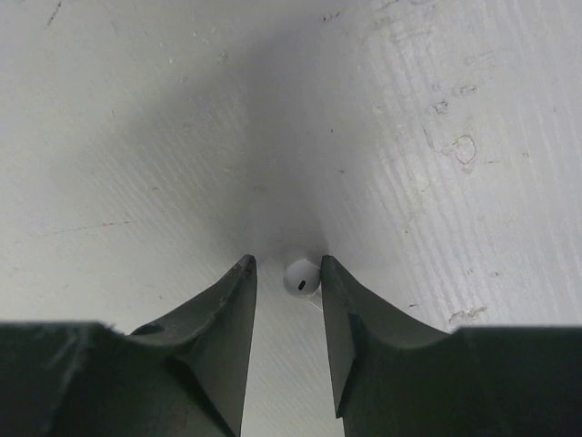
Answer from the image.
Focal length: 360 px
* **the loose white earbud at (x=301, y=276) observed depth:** 0.155 m
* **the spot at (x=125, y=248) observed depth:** 0.158 m
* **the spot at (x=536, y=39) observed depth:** 0.110 m
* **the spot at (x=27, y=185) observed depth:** 0.147 m
